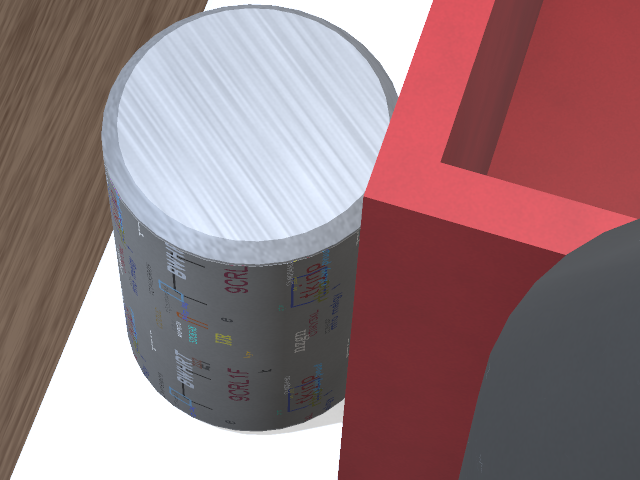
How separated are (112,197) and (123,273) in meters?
0.039

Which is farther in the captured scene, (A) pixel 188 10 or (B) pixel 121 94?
(A) pixel 188 10

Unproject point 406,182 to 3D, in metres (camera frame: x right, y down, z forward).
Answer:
(0.018, -0.012, 0.409)

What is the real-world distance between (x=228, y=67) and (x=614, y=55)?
174 mm

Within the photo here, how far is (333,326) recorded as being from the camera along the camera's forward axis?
0.518 m

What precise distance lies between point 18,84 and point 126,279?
4.052ft

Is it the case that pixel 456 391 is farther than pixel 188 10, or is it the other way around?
pixel 188 10

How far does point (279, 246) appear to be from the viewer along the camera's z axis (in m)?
0.473

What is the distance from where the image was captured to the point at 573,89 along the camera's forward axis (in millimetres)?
619

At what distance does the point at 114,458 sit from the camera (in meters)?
0.563

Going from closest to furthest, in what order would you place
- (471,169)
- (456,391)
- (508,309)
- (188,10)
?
1. (508,309)
2. (456,391)
3. (471,169)
4. (188,10)

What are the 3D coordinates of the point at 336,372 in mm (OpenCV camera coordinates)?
(4, 36, 547)

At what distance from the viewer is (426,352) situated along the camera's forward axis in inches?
18.15

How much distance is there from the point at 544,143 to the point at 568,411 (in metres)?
0.319

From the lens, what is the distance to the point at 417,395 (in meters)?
0.483

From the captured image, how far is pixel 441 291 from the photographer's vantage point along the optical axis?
0.433m

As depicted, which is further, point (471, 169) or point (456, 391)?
point (471, 169)

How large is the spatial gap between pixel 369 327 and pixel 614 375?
0.173 m

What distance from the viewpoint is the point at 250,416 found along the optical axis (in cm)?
55.4

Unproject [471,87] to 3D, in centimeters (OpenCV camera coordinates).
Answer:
(3.3, -3.3, 43.7)

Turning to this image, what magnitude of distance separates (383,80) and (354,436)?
9.2cm

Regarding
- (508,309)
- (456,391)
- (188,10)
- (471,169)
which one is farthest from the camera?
(188,10)

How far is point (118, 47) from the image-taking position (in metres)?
1.755
